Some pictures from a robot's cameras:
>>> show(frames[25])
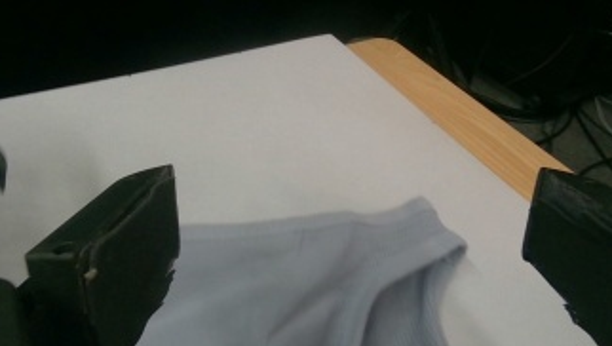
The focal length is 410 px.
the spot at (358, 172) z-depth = 36 centimetres
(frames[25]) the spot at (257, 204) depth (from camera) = 32 centimetres
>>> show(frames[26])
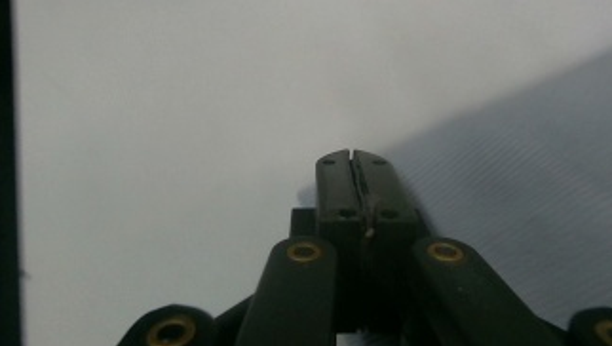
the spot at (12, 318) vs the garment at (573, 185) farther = the spot at (12, 318)
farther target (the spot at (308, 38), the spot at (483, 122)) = the spot at (308, 38)
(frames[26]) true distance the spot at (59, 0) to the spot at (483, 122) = 20 centimetres
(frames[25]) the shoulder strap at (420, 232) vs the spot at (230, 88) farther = the spot at (230, 88)
